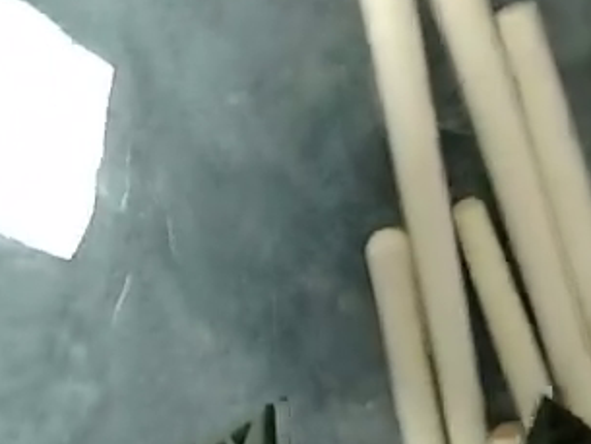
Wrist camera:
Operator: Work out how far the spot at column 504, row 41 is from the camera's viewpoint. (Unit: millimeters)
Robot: About 103 mm
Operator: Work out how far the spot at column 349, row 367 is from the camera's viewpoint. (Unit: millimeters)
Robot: About 124 mm
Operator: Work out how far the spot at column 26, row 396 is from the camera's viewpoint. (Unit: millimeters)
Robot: About 130 mm
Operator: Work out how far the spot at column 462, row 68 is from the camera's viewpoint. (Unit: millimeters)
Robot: About 104 mm
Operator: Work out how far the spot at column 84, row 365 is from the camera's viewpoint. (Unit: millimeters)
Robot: About 127 mm
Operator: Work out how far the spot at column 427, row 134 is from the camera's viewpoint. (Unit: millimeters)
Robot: About 107 mm
